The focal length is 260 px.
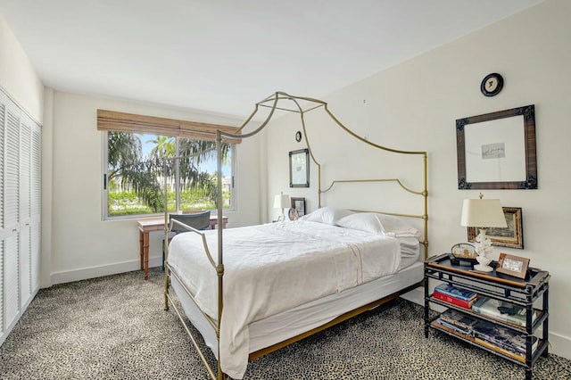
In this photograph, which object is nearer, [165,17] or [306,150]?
[165,17]

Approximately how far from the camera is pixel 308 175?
13.9 ft

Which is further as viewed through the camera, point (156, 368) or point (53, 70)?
point (53, 70)

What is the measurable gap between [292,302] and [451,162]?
2008 millimetres

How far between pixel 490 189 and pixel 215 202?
4011mm

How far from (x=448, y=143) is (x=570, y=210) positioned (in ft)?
3.30

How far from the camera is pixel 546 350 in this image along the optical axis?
1.91 meters

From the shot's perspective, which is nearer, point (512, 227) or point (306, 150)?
point (512, 227)

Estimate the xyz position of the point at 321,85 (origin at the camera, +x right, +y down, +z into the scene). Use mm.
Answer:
(481, -1396, 3506)

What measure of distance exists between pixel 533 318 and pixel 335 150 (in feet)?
8.64

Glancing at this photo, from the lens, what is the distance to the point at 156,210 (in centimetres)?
429

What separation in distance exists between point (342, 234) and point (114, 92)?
3528 mm

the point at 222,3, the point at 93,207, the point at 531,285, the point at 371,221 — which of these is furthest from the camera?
the point at 93,207

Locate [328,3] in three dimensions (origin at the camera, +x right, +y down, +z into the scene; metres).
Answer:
(0.32, -1.39, 1.96)

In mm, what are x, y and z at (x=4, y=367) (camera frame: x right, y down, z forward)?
(-1961, 1234, 1834)

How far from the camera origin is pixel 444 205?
2.57m

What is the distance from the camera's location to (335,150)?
376 centimetres

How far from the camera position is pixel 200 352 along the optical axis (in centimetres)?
181

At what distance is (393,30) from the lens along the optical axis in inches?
90.9

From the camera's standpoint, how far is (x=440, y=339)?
6.99 ft

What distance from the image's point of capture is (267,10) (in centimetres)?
202

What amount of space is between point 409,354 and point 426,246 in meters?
1.11

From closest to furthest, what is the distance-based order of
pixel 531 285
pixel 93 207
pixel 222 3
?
pixel 531 285
pixel 222 3
pixel 93 207
